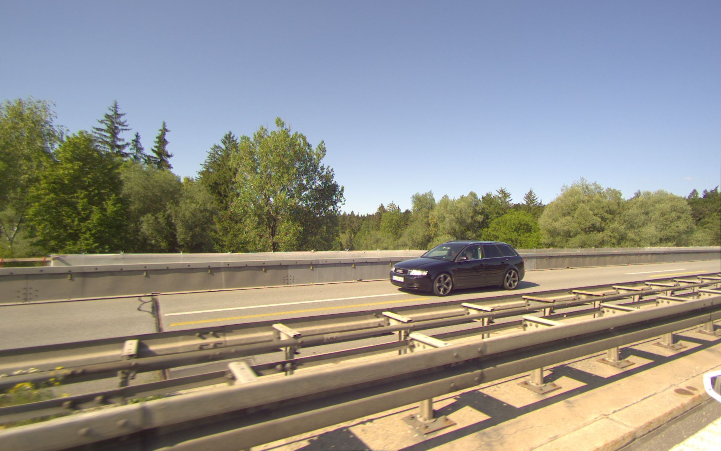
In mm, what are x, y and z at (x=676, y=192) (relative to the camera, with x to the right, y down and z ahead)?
(45122, -4972, 53334)

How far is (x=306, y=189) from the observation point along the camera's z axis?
4726 centimetres

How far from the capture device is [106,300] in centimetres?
821

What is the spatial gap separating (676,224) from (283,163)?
171ft

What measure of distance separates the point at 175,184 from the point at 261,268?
2618cm

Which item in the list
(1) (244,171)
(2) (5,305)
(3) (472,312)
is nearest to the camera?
(3) (472,312)

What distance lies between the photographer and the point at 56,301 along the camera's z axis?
802cm

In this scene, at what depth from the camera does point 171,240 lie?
108 ft

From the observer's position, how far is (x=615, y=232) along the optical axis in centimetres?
5621

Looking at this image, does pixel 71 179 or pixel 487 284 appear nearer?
pixel 487 284

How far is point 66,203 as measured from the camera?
55.4 feet

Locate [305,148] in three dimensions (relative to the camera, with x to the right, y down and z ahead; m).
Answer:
(-7.71, -10.32, 49.66)

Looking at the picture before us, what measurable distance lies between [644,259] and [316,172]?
115 feet

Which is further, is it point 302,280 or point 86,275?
point 302,280

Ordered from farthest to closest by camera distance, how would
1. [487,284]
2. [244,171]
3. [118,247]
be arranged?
[244,171] → [118,247] → [487,284]

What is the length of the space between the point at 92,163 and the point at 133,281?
10141 millimetres

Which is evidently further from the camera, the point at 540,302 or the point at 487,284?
the point at 487,284

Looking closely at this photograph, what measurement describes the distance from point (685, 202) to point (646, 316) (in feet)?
208

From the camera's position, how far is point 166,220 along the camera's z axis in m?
29.9

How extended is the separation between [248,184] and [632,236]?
5843cm

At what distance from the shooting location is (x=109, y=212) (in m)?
15.6

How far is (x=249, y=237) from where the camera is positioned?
20787 millimetres

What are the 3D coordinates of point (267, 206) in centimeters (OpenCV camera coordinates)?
(-1203, -256, 4626)
